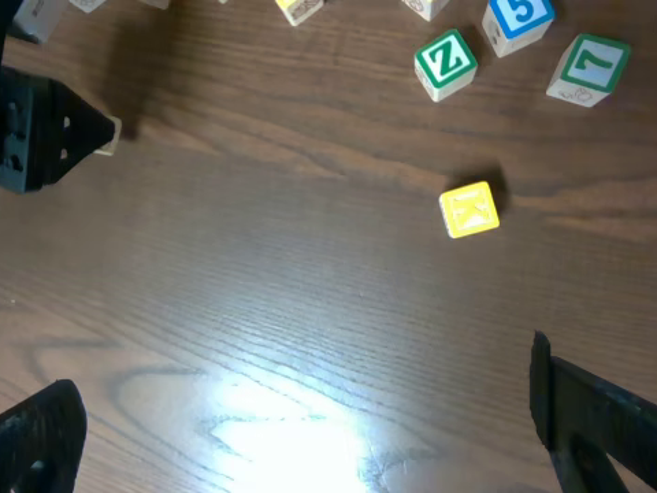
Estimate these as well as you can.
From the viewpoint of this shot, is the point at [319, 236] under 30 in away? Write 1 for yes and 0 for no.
1

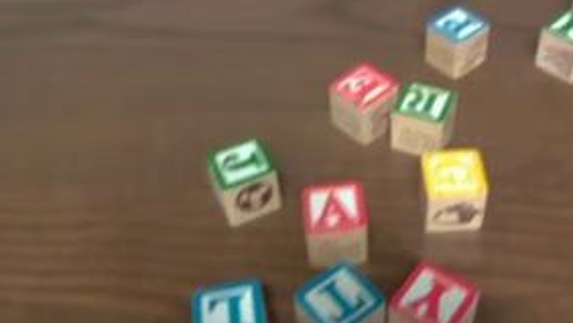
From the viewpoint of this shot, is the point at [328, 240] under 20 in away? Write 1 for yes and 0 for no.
1

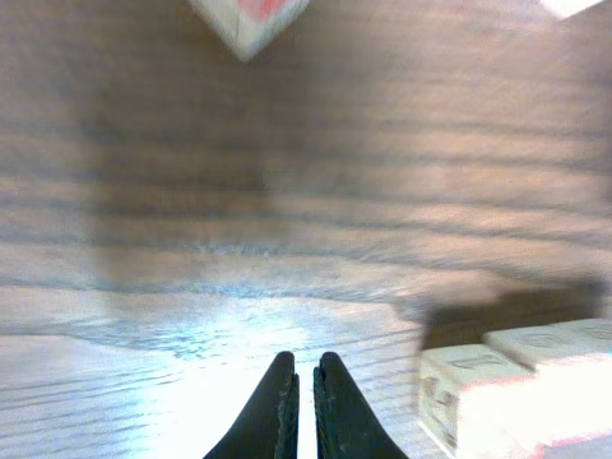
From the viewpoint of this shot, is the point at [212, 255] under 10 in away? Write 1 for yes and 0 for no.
1

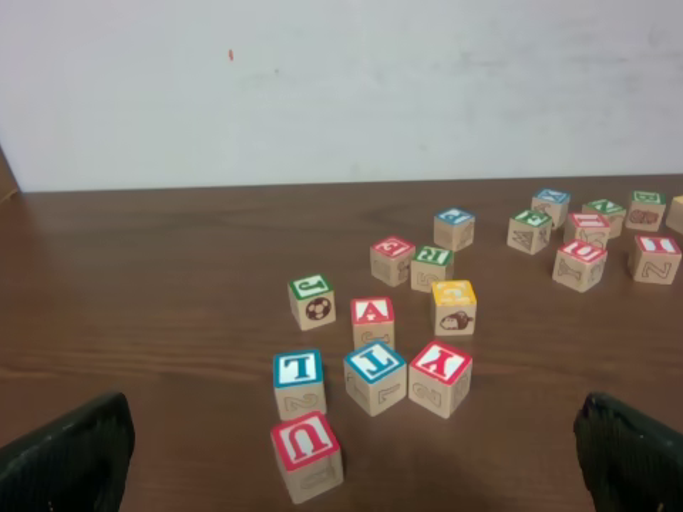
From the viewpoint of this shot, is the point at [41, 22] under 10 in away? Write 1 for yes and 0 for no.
0

